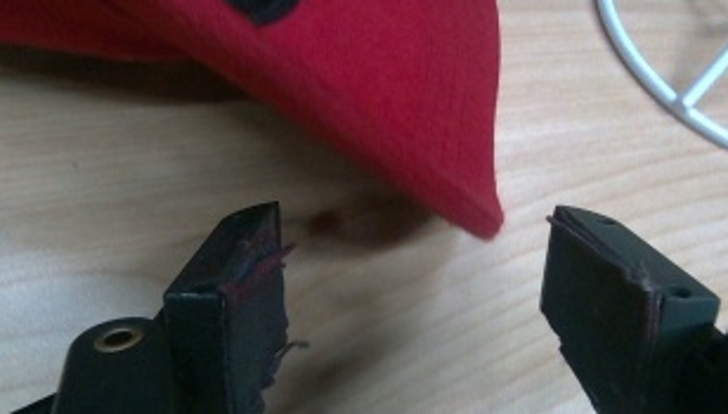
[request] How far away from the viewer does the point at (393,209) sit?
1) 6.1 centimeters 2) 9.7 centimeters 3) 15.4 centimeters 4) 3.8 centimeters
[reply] 3
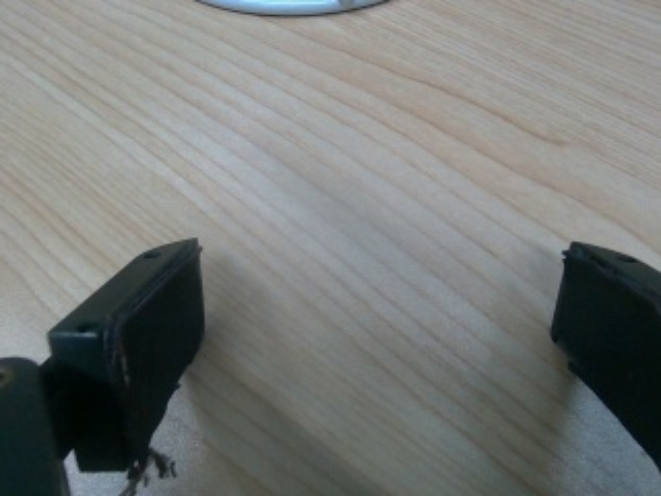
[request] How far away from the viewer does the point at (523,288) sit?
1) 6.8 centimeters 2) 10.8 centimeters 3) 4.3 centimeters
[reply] 2
